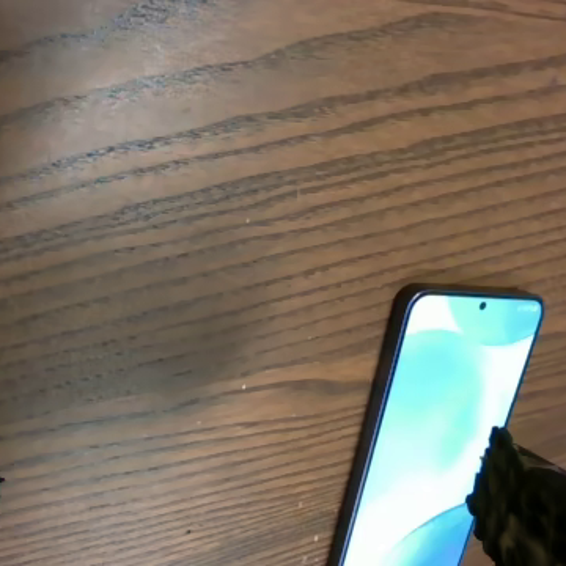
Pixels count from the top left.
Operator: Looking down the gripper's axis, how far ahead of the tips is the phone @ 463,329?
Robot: 10.2 cm
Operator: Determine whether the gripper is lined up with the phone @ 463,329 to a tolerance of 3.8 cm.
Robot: nope
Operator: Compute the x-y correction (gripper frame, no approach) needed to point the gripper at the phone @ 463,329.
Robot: right 8.8 cm, down 3.2 cm
